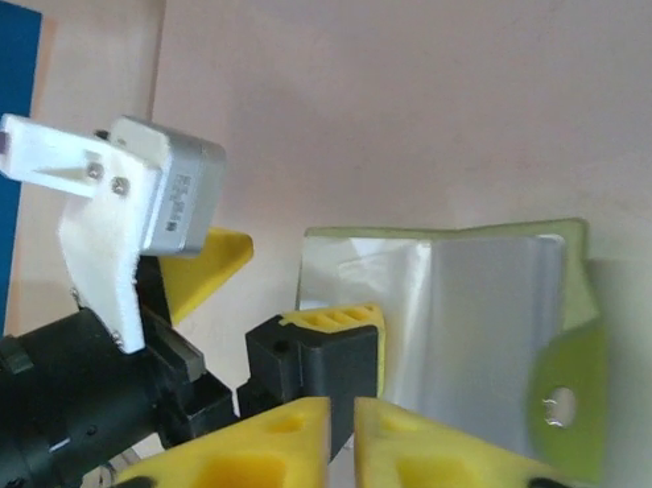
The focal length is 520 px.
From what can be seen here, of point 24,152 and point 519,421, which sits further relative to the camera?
point 519,421

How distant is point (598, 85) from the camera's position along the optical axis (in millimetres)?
181

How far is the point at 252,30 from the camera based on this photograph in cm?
42.7

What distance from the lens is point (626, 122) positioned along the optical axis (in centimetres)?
17.2

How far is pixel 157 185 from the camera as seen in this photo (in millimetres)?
162

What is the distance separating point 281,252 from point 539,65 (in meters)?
0.203

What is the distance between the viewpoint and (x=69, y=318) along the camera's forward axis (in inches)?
7.65

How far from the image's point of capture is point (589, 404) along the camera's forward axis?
0.172 meters

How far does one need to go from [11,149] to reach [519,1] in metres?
0.200

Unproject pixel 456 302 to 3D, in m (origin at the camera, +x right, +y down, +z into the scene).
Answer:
(0.057, 0.025, 0.225)

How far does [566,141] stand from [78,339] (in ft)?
0.626

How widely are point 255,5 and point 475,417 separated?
0.366 m

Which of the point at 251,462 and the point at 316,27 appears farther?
the point at 316,27

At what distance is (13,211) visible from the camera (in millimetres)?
601

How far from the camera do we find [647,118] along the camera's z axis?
0.167 metres

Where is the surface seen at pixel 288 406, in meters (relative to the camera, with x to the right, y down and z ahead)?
(-0.006, 0.027, 0.087)

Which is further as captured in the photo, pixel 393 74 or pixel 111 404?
pixel 393 74

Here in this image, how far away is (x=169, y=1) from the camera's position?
2.093 feet

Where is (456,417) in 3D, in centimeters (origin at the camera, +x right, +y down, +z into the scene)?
(5.5, 7.3, 21.8)

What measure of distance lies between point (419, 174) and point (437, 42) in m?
0.065

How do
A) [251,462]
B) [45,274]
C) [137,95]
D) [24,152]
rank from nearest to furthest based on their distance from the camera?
[251,462]
[24,152]
[45,274]
[137,95]

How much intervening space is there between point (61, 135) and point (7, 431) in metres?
0.096

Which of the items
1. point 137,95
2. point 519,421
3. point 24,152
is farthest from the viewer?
point 137,95
